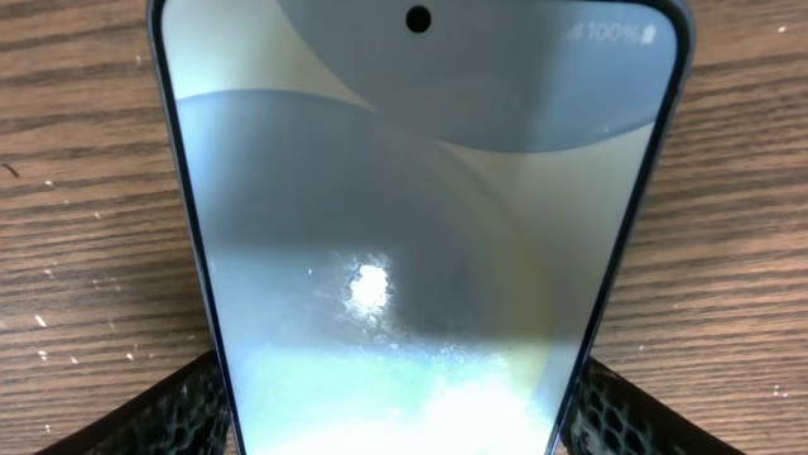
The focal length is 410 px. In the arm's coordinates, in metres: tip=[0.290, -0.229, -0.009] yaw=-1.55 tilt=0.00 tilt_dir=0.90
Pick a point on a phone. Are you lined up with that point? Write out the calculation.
Phone: at (417, 139)
Where the gripper would land: (401, 373)
Gap right in the picture ≈ 0.002 m
Gap up in the picture ≈ 0.057 m
Picture right, in the arm's axes = (cos(yaw), sin(yaw)) = (cos(-1.55), sin(-1.55)) = (0.021, -1.000)
Picture up, in the arm's axes = (-sin(yaw), cos(yaw)) = (1.000, 0.021)
Move = gap right · picture right + gap up · picture up = 0.002 · (0.021, -1.000) + 0.057 · (1.000, 0.021) = (0.057, -0.001) m
Target = tip + move = (0.290, -0.229) + (0.057, -0.001) = (0.347, -0.230) m
Length of the move = √(0.057² + (-0.001)²) = 0.057 m
Lined up (within 0.02 m)? 0.057 ≥ 0.02, so no
